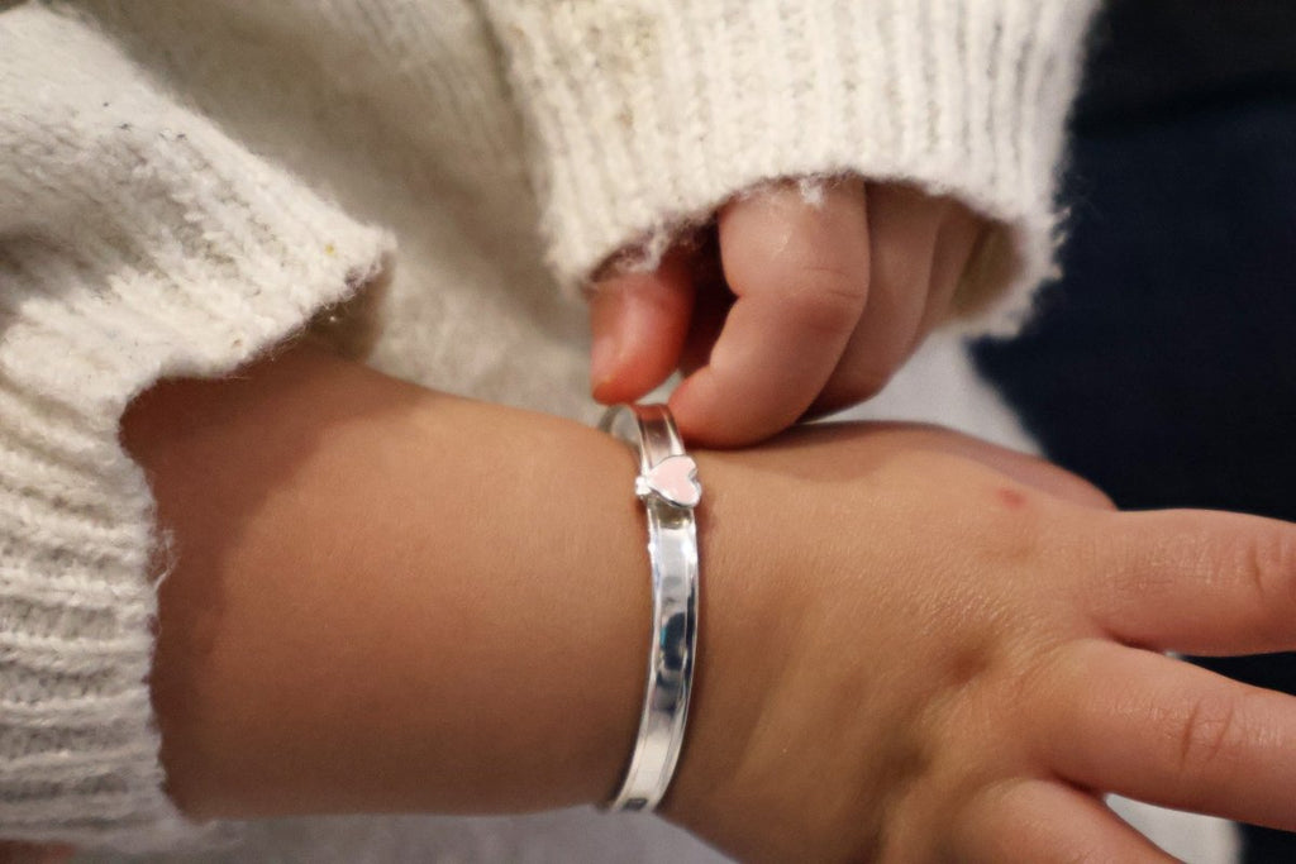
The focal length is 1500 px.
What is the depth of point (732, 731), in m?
0.172
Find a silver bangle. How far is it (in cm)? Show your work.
Pixel: (668, 592)
Edge pixels: (653, 806), (665, 406)
Apparent span = sqrt((665 - 653)**2 + (806 - 406)**2) = 400 px
True span ~ 4.5 cm
Distance from the camera = focal length * true span / apparent span = 1500 * 4.5 / 400 = 16.9 cm
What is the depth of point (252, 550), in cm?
15.8
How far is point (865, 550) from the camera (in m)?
0.172
